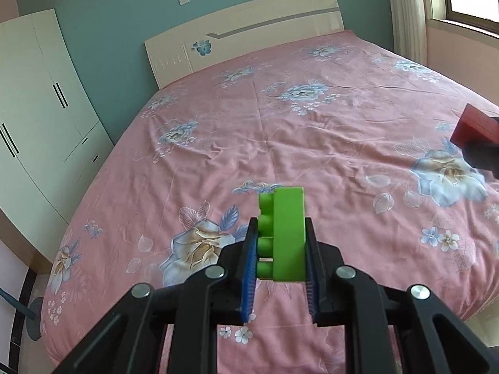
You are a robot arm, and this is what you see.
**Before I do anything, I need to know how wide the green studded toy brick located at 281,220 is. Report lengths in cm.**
2.1 cm

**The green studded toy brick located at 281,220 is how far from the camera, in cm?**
10.5 cm

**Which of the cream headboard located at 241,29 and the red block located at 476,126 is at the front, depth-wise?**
the red block

